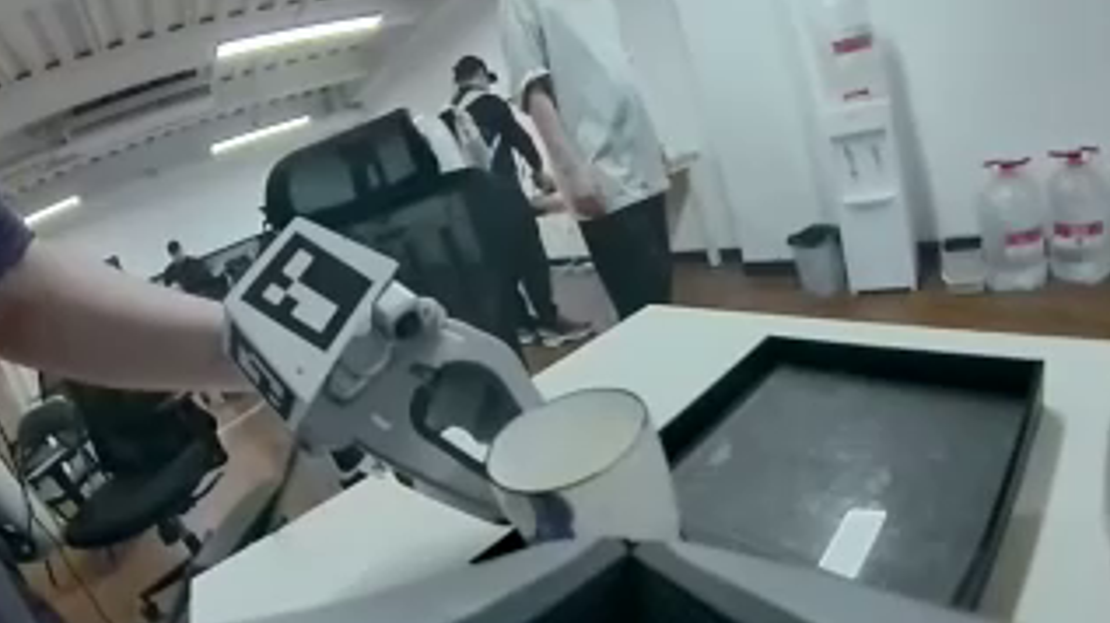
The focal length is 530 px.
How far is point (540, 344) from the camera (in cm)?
325.6
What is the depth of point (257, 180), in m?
4.762
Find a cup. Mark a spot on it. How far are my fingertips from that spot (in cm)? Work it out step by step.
Where the fingertips would meet: pixel (602, 533), depth ≈ 10.7 cm
Cup: pixel (583, 470), depth ≈ 20.1 cm
Ahead = object depth − fingertip depth = 20.1 − 10.7 = 9.4 cm
Right of the fingertips ≈ -1.3 cm
Down from the fingertips ≈ 2.0 cm
Straight-line distance = √(ahead² + right² + down²) = √(9.4² + (-1.3)² + 2.0²) = 9.7 cm
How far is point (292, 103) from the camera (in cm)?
487.3
